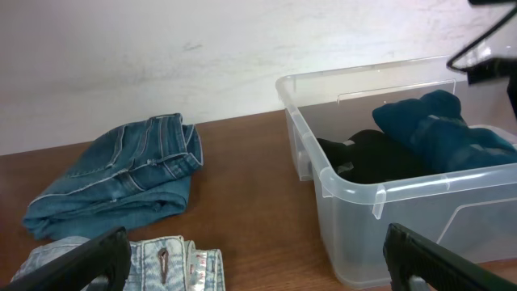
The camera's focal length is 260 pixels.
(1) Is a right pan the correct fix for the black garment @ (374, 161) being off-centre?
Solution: yes
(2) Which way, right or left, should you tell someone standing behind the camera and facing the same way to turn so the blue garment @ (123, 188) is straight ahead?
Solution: left
